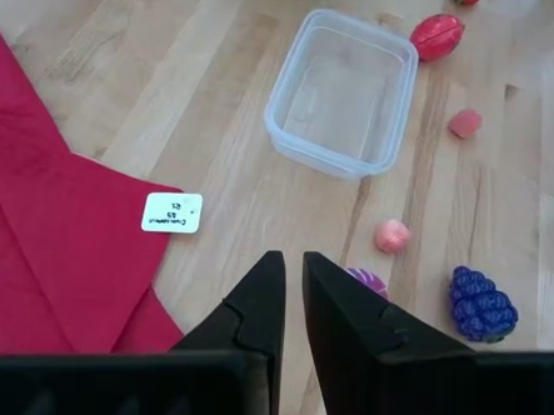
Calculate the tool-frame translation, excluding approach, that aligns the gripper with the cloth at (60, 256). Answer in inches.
6.5 in left; 3.6 in down
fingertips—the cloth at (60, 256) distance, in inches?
roughly 10.4 in
